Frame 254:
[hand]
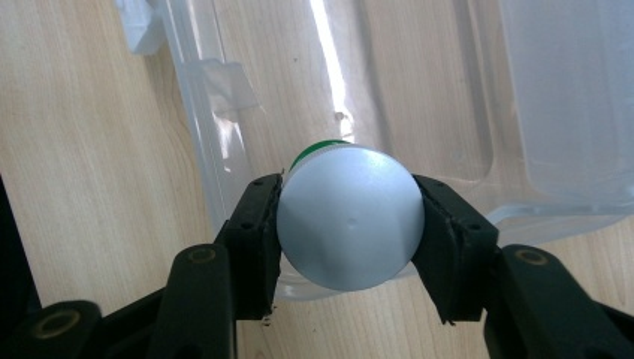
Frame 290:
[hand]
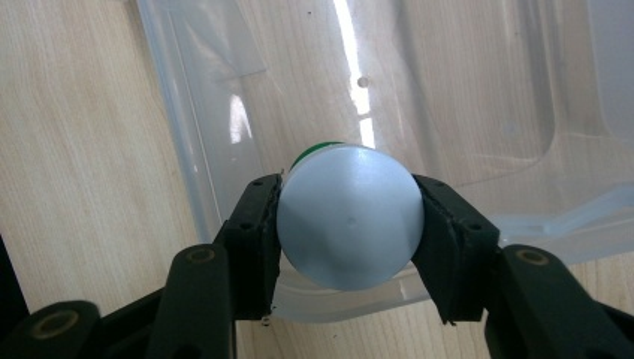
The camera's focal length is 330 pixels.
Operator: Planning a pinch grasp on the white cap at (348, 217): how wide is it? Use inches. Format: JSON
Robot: {"answer_in": 1.5}
